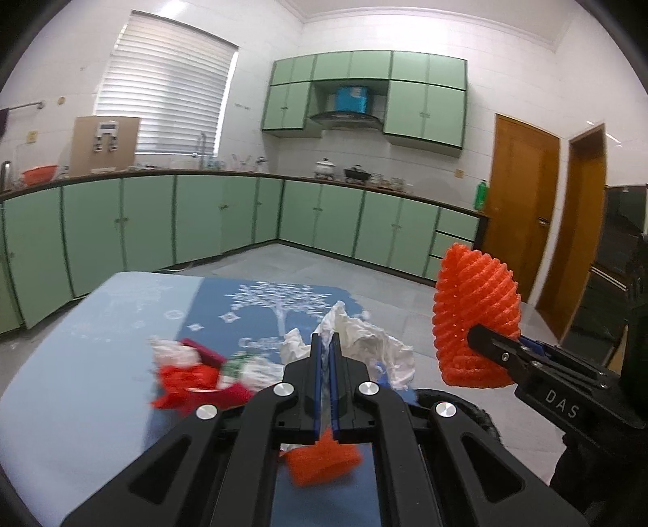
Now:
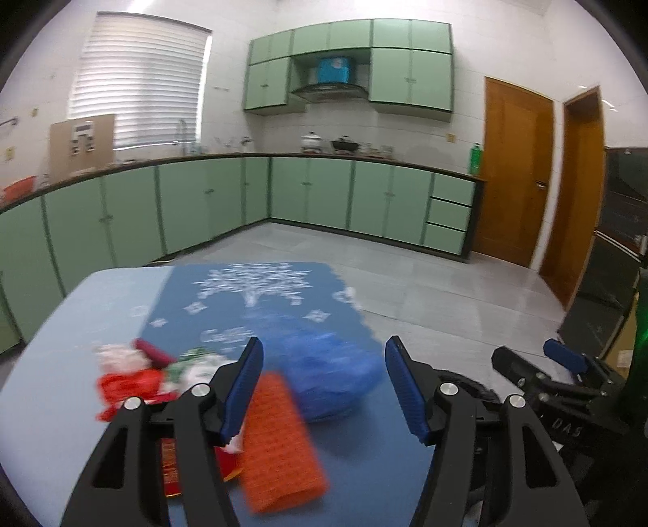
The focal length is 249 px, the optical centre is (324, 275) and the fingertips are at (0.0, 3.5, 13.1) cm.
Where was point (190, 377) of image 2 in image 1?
[246, 372]
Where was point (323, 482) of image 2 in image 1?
[358, 456]
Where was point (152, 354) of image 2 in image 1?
[203, 352]
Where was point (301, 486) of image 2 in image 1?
[341, 459]
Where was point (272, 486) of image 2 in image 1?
[317, 460]
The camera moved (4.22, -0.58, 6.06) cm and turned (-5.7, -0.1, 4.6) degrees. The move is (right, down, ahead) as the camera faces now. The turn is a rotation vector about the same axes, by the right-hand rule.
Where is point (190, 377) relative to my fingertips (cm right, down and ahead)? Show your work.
Match in image 1: (246, 372)
Lens distortion: too large to triangulate
Depth ≈ 17.4 cm
Right of the camera ≈ -11.3 cm
Down from the camera ≈ 8.5 cm
Offset = (right, down, depth) - fingertips = (-11.3, 8.5, 17.4) - (0.0, 3.5, 13.1) = (-11.3, 5.0, 4.3) cm
Between the fingers? no
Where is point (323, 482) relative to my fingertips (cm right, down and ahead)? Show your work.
Match in image 1: (358, 456)
Lens distortion: too large to triangulate
Depth ≈ 12.9 cm
Right of the camera ≈ -0.1 cm
Down from the camera ≈ 14.4 cm
Offset = (right, down, depth) - fingertips = (-0.1, 14.4, 12.9) - (0.0, 3.5, 13.1) = (-0.1, 10.9, -0.2) cm
Between the fingers? no
